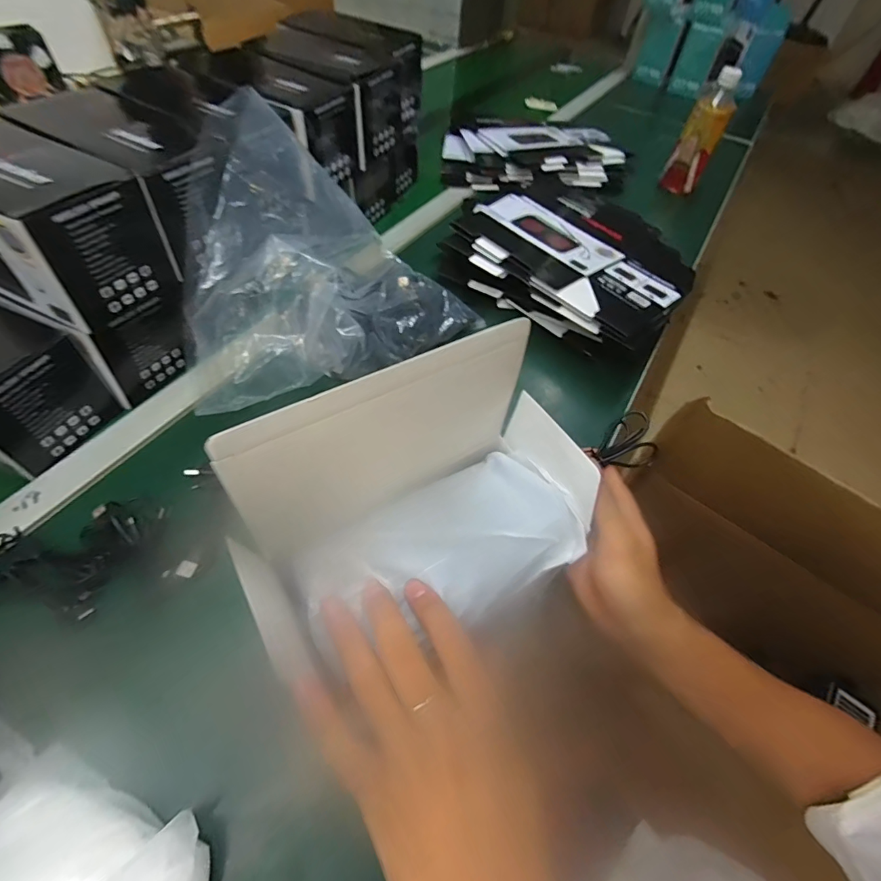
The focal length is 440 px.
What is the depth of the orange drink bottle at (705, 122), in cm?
82.5
